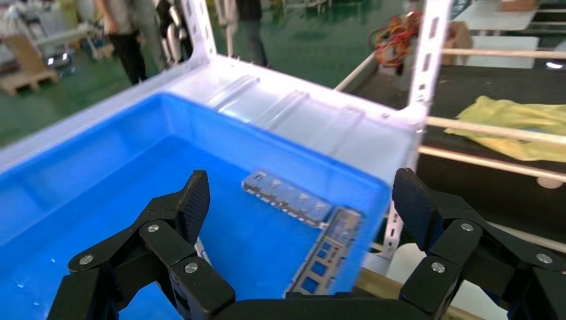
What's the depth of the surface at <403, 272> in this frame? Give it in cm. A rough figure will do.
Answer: roughly 59 centimetres
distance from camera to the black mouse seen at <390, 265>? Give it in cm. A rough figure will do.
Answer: I can't find the black mouse in this picture.
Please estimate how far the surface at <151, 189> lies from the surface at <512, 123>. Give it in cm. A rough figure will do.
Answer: roughly 101 centimetres
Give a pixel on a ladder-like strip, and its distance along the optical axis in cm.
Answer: <327, 257>, 30 centimetres
